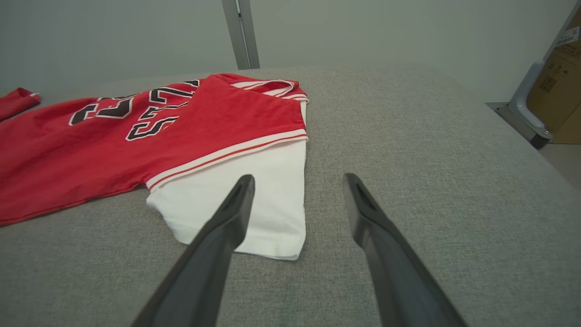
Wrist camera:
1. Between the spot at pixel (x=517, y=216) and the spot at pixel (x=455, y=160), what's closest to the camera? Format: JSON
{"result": "spot at pixel (x=517, y=216)"}
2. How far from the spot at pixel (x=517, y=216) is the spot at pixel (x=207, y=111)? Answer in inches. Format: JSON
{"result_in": 12.6}
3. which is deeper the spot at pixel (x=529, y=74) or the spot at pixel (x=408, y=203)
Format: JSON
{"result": "spot at pixel (x=529, y=74)"}
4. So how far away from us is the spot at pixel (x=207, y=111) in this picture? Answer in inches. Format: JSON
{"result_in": 10.5}
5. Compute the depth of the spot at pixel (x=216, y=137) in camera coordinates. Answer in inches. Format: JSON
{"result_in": 9.6}
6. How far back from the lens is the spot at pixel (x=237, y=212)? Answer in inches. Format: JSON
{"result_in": 3.3}
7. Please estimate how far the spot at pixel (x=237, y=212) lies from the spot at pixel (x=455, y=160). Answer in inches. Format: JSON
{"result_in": 9.2}
